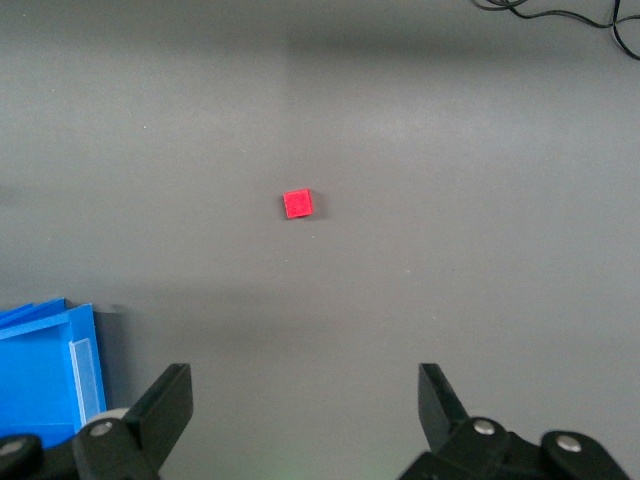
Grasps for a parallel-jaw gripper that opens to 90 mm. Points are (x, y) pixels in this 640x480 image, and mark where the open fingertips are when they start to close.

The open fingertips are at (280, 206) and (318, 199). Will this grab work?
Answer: Yes

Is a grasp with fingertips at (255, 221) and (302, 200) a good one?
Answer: No

